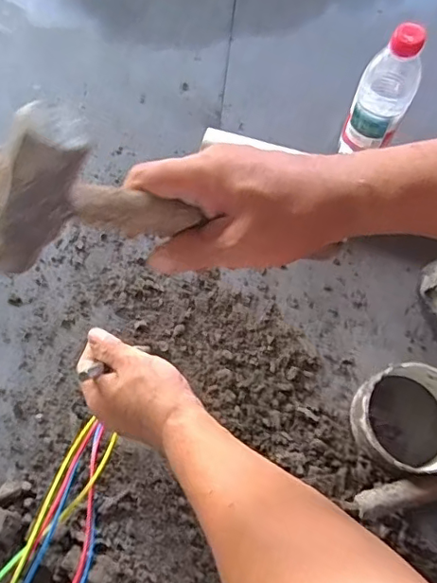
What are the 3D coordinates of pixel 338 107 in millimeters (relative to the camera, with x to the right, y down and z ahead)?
(180, -279, 810)

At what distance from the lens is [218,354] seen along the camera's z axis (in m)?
0.675

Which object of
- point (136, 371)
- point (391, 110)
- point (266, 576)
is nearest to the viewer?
point (266, 576)

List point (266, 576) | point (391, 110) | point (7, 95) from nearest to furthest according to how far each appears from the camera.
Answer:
point (266, 576)
point (391, 110)
point (7, 95)

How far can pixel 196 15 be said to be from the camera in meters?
0.851

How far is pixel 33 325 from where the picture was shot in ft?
2.251

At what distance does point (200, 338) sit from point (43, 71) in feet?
1.590

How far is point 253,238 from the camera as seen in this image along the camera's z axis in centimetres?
31.5

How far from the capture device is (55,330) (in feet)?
2.248

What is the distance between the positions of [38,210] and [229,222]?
0.362 ft

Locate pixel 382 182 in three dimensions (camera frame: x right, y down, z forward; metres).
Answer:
(0.091, -0.061, 0.304)

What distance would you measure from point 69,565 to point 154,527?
9.7cm

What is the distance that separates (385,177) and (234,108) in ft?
1.773

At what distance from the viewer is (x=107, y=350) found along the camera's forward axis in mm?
499

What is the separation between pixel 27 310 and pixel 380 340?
0.448 metres

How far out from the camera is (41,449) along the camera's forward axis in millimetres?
646

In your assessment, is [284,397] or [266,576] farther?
[284,397]

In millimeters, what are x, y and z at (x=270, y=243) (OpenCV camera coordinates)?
(30, -29, 317)

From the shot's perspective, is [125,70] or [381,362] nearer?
[381,362]

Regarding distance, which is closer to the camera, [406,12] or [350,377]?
[350,377]

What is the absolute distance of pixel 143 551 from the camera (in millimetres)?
612

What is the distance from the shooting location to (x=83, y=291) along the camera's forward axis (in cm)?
70.1

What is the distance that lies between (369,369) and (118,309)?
0.318m
